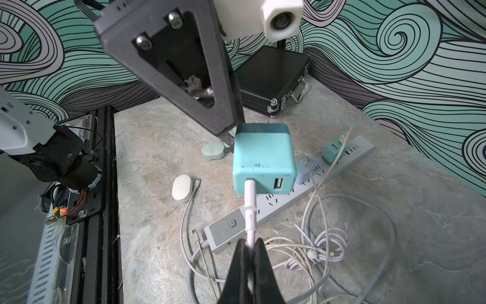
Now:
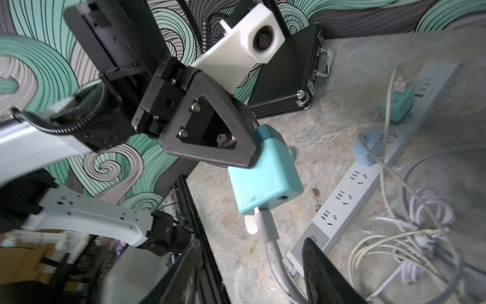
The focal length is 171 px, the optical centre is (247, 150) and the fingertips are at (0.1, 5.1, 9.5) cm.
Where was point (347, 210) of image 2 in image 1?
[270, 210]
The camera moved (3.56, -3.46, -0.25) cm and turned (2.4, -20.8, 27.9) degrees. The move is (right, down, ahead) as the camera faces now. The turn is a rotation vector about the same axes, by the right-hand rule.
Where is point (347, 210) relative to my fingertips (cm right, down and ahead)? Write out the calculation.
In image 1: (270, 210)
Lens distortion: small, but non-square pixels can throw off triangulation
Depth ~ 29.0 cm
Right of the camera ~ 17.0 cm
Down from the camera ~ 9.4 cm
From the fingertips = (right, down, depth) - fingertips = (17.0, 9.4, 29.0) - (0.1, 5.1, 9.5) = (16.9, 4.3, 19.5) cm
Between the fingers? no
